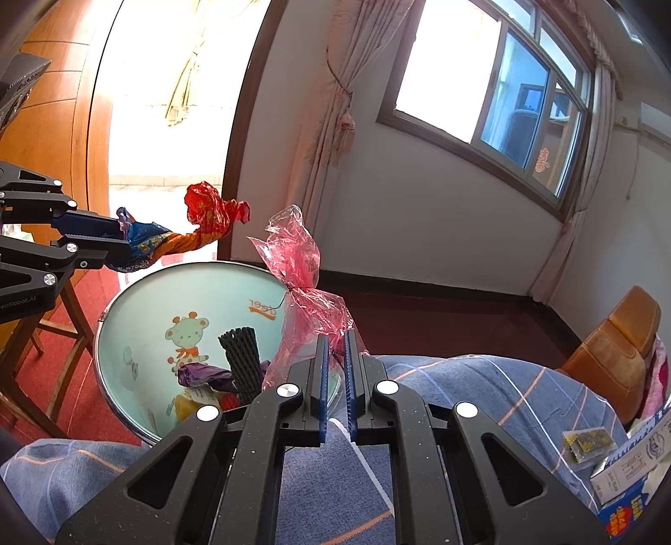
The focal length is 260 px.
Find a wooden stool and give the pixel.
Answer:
[50, 336]

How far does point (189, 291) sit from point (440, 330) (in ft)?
4.489

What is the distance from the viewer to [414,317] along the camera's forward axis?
4.606 feet

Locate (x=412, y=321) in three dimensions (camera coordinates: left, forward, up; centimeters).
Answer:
(-43.9, 136.5, -25.5)

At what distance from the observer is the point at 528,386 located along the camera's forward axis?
0.680ft

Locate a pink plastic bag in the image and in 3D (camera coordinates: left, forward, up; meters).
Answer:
[298,268], at (0.020, 0.154, 0.004)

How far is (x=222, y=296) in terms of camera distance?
0.295m

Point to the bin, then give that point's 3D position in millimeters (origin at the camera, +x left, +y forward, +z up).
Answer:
(138,310), at (202, 214, -37)

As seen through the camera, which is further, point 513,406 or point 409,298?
point 409,298

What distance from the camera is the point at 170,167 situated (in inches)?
84.02

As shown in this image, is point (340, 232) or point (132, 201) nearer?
point (340, 232)

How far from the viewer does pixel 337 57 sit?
0.693 m

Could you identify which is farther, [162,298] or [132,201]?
[132,201]

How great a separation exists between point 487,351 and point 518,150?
128.5 cm

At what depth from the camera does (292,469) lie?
113 millimetres

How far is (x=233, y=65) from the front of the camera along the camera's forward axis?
1.684m

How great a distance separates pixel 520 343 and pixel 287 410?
1.962 metres

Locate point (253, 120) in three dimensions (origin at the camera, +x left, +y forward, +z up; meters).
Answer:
(0.304, 0.845, 0.603)

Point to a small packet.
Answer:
(585, 440)

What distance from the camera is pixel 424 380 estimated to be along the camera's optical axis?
19.5 centimetres

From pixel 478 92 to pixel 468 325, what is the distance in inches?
54.95
